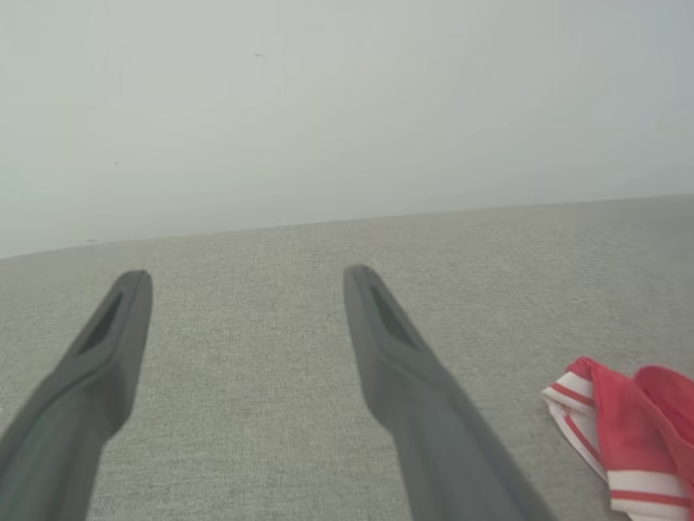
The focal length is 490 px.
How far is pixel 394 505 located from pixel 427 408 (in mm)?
183

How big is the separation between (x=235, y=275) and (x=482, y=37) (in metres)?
0.439

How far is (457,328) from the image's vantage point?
338 millimetres

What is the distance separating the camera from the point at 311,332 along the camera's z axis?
1.110 feet

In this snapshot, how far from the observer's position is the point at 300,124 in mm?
638

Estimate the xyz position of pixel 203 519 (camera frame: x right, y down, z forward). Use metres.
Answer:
(-0.066, 0.121, 0.221)

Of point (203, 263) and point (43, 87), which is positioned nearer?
point (203, 263)

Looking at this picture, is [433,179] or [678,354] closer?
[678,354]

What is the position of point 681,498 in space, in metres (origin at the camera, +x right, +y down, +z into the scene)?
(0.136, 0.098, 0.217)

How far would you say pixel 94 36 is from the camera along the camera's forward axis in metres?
0.554

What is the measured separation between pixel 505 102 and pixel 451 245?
0.303 metres

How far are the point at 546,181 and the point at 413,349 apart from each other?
0.697 meters

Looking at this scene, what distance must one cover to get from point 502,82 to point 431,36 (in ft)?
0.363

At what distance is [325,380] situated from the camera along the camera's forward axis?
0.297 meters

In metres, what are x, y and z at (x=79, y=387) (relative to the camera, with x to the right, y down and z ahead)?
(-0.042, 0.020, 0.073)

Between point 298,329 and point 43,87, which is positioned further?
point 43,87

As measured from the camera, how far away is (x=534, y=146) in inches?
27.19

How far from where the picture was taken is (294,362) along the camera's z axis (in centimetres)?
31.0

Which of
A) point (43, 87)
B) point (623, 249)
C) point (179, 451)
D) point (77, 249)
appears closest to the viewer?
point (179, 451)

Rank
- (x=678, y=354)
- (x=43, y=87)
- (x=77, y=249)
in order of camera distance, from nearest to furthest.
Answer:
1. (x=678, y=354)
2. (x=77, y=249)
3. (x=43, y=87)

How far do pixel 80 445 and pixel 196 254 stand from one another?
1.318 ft

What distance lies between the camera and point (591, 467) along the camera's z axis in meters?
0.250

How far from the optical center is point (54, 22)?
0.538 metres
